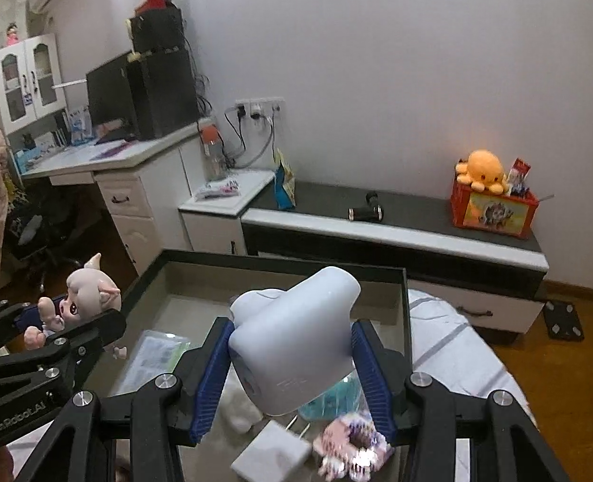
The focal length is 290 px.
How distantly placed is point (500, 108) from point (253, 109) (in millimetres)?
1036

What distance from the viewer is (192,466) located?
0.172 m

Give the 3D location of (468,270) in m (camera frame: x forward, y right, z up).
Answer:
(0.864, 0.582, -0.094)

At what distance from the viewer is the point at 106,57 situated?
4.148 feet

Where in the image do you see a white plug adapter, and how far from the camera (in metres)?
(271, 458), 0.164 metres

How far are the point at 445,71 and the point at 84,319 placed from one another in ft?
3.946

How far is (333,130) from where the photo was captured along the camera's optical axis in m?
1.154

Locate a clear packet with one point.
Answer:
(154, 354)

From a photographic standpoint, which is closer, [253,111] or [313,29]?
[313,29]

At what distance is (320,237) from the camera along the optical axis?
1.009 metres

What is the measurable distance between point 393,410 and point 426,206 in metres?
1.148

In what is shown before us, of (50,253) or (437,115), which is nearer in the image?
(437,115)

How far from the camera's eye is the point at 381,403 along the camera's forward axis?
71 millimetres

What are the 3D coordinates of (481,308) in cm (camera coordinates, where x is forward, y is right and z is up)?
(90.7, 68.4, -24.0)

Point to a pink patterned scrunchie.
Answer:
(351, 447)

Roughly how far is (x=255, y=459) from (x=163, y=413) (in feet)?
0.502

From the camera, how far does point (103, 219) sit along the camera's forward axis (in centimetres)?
212.9

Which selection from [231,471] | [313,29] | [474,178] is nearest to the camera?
[231,471]

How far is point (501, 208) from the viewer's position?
2.802 ft

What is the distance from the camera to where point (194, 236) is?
1.229 meters
